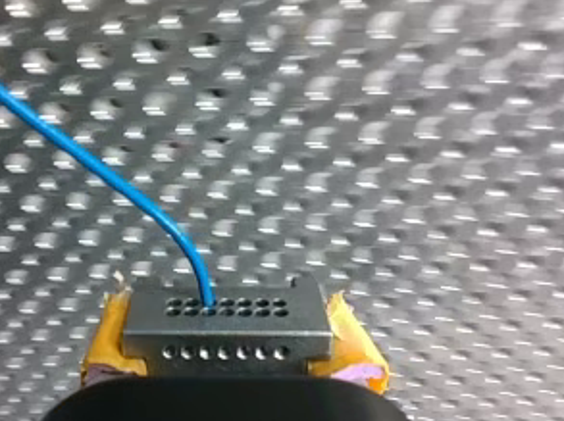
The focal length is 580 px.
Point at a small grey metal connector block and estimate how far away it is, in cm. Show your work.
Position in the image: (256, 335)
Opposite edges: (123, 336), (327, 324)
Size in pixels = √((327 - 123)² + (336 - 324)²) = 204 px
Physical size ≈ 4.0 cm
Depth = focal length × physical size / size in pixels = 580 × 4.0 / 204 = 11.4 cm
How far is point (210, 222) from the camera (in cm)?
24.8
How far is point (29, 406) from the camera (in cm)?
33.5
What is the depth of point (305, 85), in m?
0.208
